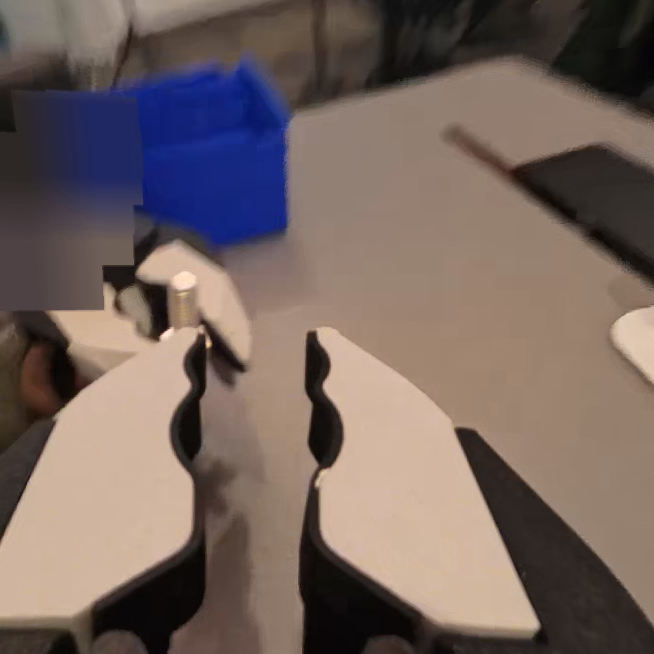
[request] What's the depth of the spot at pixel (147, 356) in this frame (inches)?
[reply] 4.2 inches
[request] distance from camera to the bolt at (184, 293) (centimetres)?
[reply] 16.3 centimetres
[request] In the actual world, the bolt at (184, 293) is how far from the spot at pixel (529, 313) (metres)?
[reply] 0.301 metres
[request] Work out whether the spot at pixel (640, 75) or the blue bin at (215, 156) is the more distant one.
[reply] the spot at pixel (640, 75)
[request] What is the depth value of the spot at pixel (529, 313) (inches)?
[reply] 15.7 inches
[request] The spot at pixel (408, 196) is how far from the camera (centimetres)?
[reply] 54.2 centimetres
